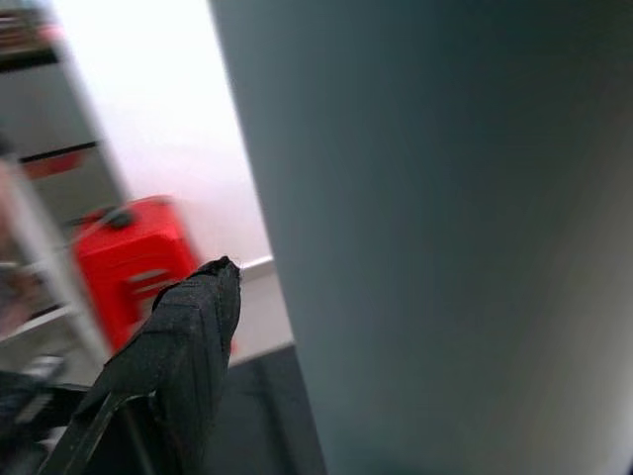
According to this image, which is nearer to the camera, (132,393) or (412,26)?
(412,26)

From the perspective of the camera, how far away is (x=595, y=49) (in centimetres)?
3.3

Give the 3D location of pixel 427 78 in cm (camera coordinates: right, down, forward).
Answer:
(1.1, -1.5, 3.8)

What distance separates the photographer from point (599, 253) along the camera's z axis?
0.040 metres

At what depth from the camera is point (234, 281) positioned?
3.97 inches

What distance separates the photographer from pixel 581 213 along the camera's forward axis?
0.039 meters

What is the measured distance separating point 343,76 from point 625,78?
24 millimetres

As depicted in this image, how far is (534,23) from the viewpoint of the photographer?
33 mm

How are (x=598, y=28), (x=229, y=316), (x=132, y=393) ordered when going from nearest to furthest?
(x=598, y=28), (x=132, y=393), (x=229, y=316)

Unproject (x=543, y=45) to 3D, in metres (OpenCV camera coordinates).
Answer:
(0.019, -0.016, 0.034)

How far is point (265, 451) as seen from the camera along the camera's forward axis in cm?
24.1

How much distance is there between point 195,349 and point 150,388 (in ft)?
0.037

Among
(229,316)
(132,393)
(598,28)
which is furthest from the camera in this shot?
(229,316)

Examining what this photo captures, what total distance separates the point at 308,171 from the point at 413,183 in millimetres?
16

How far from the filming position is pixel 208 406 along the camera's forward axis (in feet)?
0.239

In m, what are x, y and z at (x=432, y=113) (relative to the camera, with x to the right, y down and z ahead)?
(0.011, -0.012, 0.039)

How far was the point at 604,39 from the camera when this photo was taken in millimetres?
33

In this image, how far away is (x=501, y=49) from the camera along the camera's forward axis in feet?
0.111

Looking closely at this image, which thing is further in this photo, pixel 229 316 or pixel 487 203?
pixel 229 316

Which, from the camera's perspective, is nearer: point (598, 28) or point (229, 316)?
point (598, 28)

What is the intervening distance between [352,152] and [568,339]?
33 mm
